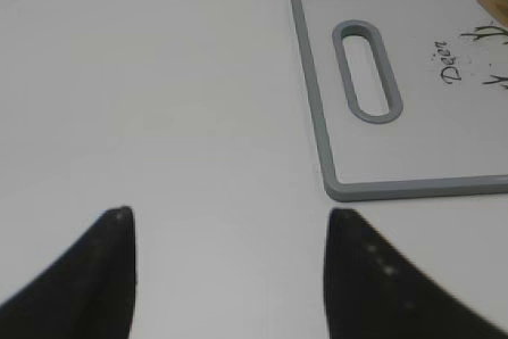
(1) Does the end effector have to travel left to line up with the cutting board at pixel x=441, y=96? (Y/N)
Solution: N
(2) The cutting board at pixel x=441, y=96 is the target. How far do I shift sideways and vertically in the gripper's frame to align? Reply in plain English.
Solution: Shift 16 centimetres right and 7 centimetres down.
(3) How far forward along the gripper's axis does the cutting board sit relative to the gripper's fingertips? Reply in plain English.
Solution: 30 centimetres or so.
